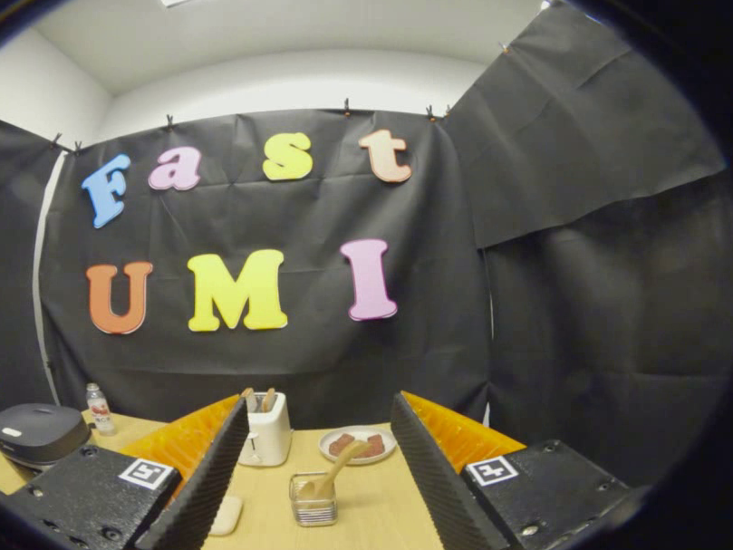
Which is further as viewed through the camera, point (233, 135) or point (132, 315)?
point (233, 135)

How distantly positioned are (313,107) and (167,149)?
714 millimetres

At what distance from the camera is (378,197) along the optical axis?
1070mm

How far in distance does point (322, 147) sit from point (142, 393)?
4.297ft

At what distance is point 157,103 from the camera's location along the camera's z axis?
1.04 meters

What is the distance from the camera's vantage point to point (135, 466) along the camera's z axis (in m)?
0.05

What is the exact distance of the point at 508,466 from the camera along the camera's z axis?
0.07 m

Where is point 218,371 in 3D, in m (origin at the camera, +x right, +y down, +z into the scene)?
(-0.483, 0.368, 0.824)

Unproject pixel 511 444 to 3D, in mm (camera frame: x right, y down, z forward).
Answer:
(64, 76, 88)

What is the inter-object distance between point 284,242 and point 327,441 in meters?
0.76

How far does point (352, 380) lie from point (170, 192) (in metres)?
1.06

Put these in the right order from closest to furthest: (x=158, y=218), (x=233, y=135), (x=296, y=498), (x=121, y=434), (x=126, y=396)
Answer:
(x=296, y=498) → (x=121, y=434) → (x=126, y=396) → (x=158, y=218) → (x=233, y=135)

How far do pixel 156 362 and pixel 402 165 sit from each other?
127.7cm

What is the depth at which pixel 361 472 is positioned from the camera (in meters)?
0.51

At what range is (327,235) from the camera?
1.01 meters

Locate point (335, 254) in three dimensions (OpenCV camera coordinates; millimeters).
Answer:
(-106, -83, 1002)

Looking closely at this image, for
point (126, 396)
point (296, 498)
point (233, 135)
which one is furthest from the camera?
point (233, 135)

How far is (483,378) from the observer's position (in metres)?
0.96

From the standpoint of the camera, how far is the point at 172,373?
2.534 feet

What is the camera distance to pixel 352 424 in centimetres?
87.9

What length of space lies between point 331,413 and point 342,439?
0.21 metres

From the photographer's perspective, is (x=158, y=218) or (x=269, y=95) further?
(x=269, y=95)

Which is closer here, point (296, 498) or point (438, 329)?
point (296, 498)
